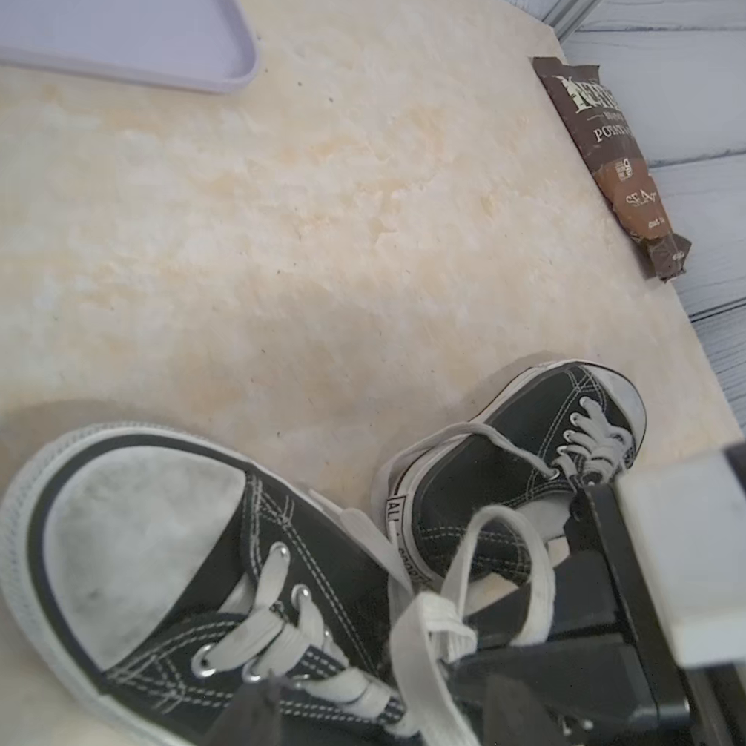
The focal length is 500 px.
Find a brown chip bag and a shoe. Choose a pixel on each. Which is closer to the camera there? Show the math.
Brown chip bag: at (586, 106), depth ≈ 57.8 cm
Shoe: at (557, 434), depth ≈ 30.4 cm
Compare the depths: 30.4 < 57.8
Closer: shoe
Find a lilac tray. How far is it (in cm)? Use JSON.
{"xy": [127, 10], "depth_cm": 24.2}
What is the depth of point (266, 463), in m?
0.214
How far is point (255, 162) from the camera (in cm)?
26.6
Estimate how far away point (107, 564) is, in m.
0.139
